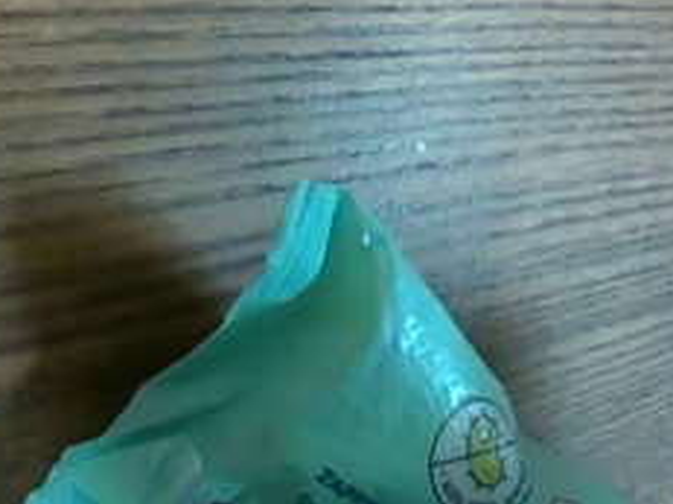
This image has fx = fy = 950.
Depth comparison between point column 13, row 432 and point column 496, row 330: which is farther?
Point column 496, row 330, by depth.
Check whether the distance from the camera to point column 400, row 231 is below 7 centimetres. Answer yes or no.
no
between point column 219, row 164 and point column 520, row 167 which is further from camera
Looks like point column 520, row 167.
Estimate how far from the lens point column 193, row 74 is.
Roughly 11 centimetres from the viewpoint.
Estimate depth: point column 624, row 257.
I'd estimate 16 centimetres.
